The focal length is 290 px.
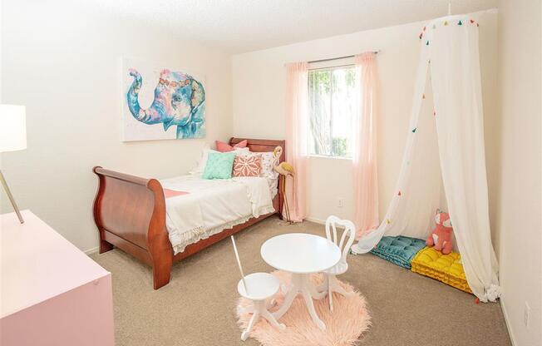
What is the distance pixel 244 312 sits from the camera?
2088 millimetres

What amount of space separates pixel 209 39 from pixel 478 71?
3.00 metres

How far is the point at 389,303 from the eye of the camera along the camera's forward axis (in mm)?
2205

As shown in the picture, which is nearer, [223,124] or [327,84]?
[327,84]

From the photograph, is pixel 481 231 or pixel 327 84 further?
pixel 327 84

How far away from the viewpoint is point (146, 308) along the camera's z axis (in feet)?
7.11

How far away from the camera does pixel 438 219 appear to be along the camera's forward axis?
2832mm

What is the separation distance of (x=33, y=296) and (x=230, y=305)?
147 cm

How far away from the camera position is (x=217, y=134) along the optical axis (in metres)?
4.45

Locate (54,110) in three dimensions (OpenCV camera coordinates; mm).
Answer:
(-1975, -572, 2686)

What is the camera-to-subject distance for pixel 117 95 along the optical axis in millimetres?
3133

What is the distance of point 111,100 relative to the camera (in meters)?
3.09

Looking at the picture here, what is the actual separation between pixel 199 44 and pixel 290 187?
2322 millimetres

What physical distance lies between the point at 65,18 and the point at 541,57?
3539mm

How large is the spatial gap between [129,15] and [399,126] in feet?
10.1

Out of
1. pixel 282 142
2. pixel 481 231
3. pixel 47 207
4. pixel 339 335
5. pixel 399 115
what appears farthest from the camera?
pixel 282 142

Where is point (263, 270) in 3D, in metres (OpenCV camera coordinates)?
(-0.07, 0.91, 2.73)

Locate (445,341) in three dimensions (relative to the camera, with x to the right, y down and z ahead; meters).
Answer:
(1.08, 1.04, 1.81)

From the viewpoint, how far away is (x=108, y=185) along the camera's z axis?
2.92 metres

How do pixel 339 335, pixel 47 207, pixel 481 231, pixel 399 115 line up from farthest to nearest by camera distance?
pixel 399 115, pixel 47 207, pixel 481 231, pixel 339 335

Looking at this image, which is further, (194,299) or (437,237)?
(437,237)

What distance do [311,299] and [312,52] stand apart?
3.05 metres

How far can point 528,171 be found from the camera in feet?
5.17
